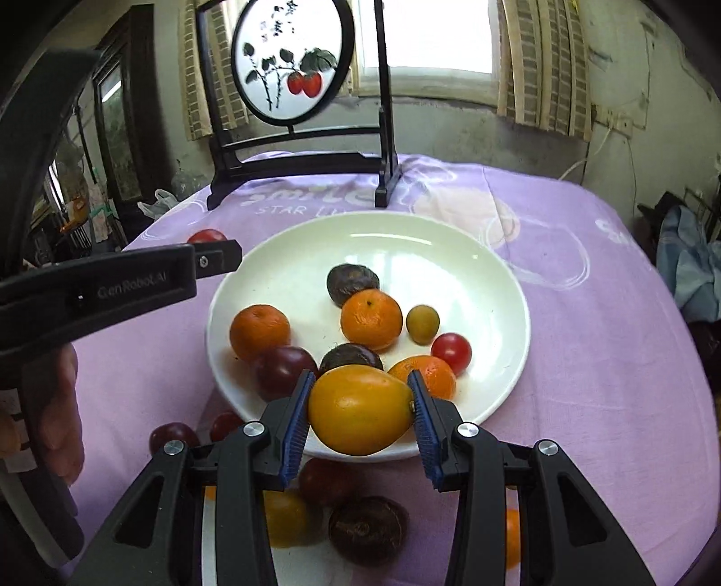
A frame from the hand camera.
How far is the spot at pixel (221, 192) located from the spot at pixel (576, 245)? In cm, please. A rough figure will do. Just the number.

62

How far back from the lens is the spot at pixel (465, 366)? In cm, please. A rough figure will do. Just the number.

17

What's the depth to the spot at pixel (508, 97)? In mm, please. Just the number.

585

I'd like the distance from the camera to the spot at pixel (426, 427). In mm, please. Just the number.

83

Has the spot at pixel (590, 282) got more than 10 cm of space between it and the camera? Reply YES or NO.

YES

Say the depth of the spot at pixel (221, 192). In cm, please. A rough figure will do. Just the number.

48

